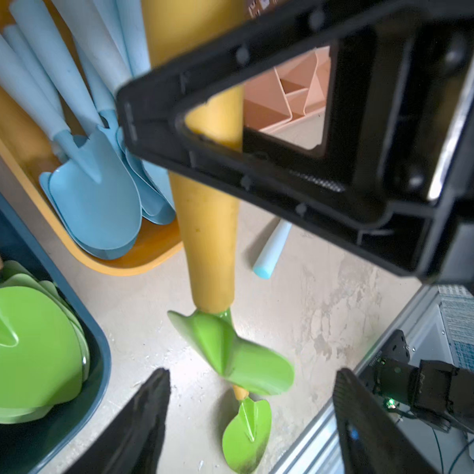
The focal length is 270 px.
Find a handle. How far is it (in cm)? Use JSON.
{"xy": [56, 64], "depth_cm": 21.5}
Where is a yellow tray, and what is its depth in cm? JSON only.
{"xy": [14, 134], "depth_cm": 22.6}
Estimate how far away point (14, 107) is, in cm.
22.9
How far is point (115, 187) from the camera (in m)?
0.21
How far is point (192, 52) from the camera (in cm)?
5.6
